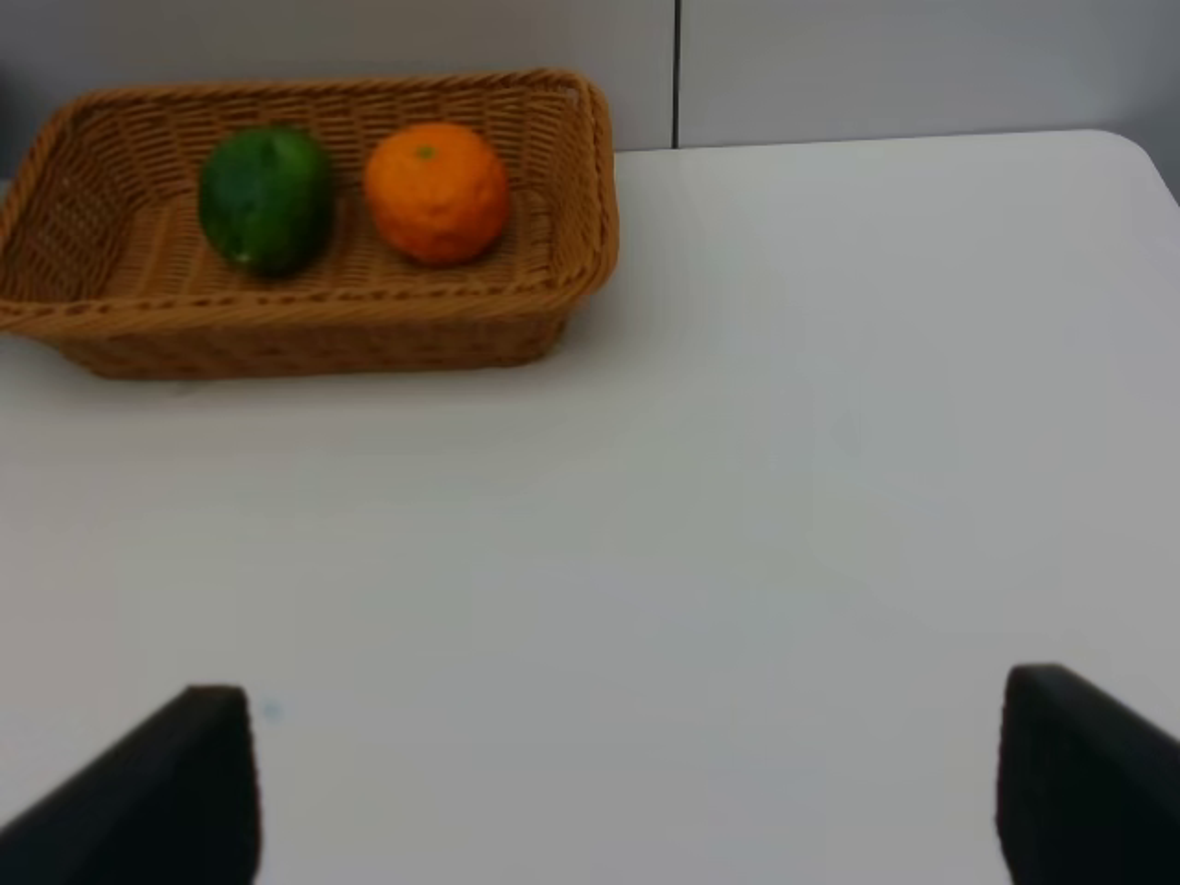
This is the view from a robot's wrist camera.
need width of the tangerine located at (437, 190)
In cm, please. 7.3 centimetres
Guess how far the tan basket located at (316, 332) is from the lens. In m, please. 0.507 metres
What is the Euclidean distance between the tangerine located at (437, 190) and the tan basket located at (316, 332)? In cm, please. 9.9 centimetres
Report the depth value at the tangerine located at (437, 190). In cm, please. 55.0 centimetres
